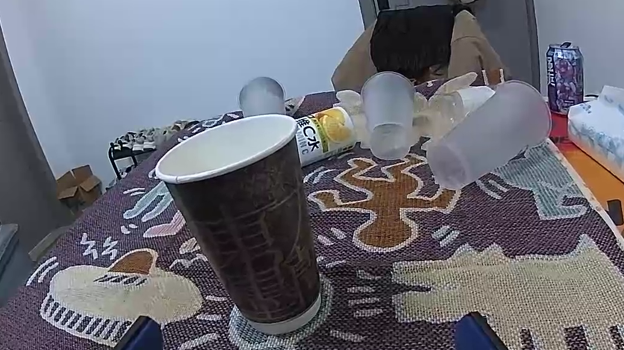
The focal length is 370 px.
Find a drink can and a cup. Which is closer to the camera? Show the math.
Drink can: pixel (565, 77), depth ≈ 44.7 cm
Cup: pixel (250, 218), depth ≈ 19.6 cm
Comparison: 19.6 < 44.7
Answer: cup
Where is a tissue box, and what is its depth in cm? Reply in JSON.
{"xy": [621, 140], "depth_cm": 28.9}
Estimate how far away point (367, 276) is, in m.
0.285
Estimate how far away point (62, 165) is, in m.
2.506
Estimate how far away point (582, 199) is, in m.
0.282
